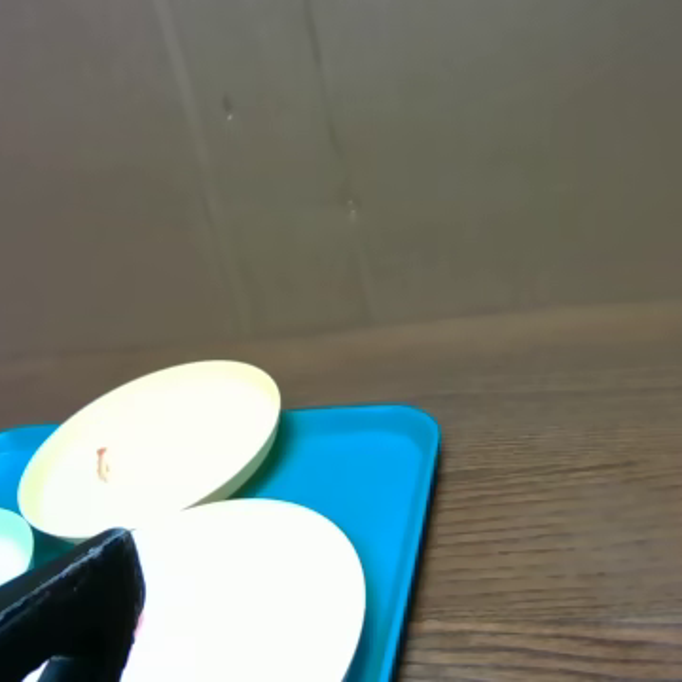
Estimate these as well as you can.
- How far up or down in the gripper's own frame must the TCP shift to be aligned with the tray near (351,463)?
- 19 cm down.
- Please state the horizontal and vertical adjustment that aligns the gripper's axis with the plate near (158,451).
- 21 cm to the left; 20 cm down.
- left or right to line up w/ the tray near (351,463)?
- Left.
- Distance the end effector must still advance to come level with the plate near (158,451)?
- 32 cm.
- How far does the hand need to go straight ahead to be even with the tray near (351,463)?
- 28 cm.
